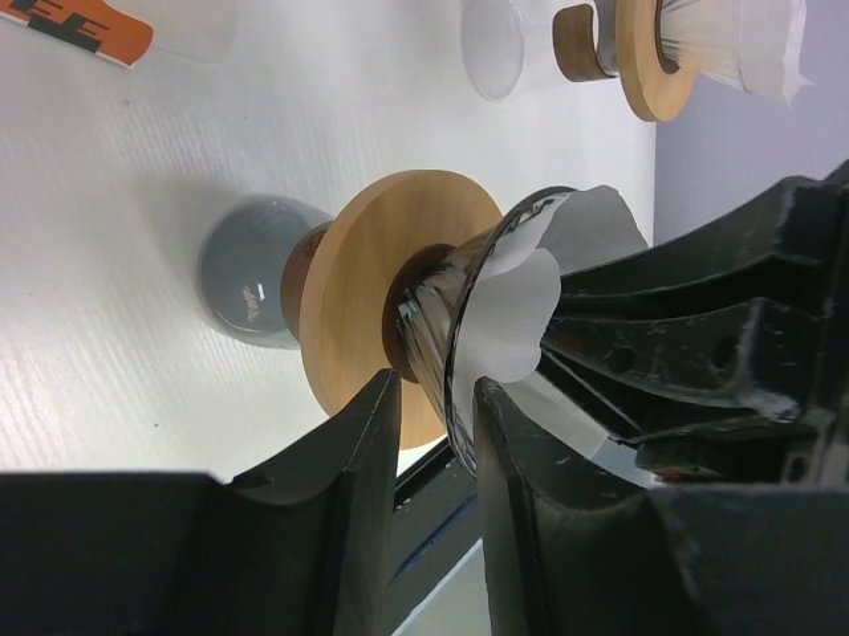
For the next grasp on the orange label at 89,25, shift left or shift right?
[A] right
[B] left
[B] left
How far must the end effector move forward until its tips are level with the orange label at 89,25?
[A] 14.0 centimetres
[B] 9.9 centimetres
[A] 14.0 centimetres
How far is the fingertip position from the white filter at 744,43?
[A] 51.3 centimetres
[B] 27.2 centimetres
[B] 27.2 centimetres
